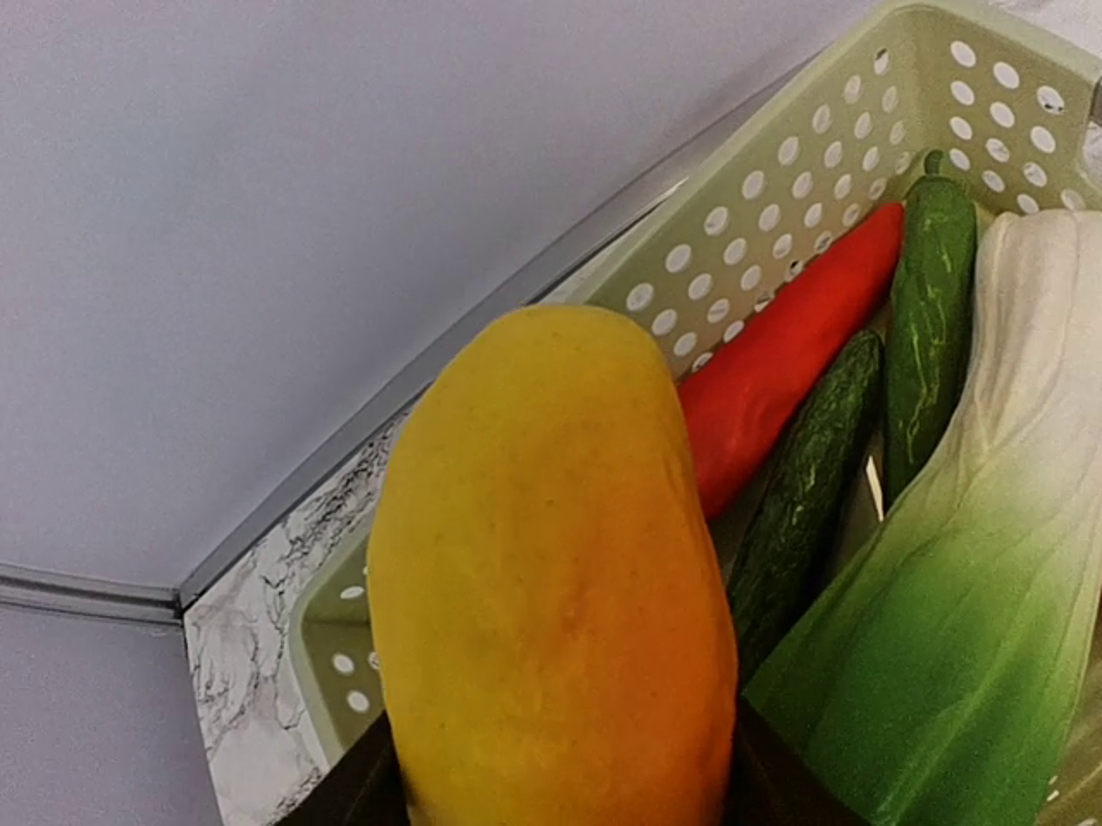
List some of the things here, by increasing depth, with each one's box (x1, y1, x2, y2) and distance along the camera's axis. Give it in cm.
1. green bok choy: [746, 212, 1102, 826], 7.9 cm
2. green plastic basket: [291, 0, 1102, 826], 11.3 cm
3. green cucumber: [883, 151, 978, 508], 13.8 cm
4. green cucumber: [727, 330, 883, 685], 15.0 cm
5. red pepper: [678, 203, 904, 518], 16.8 cm

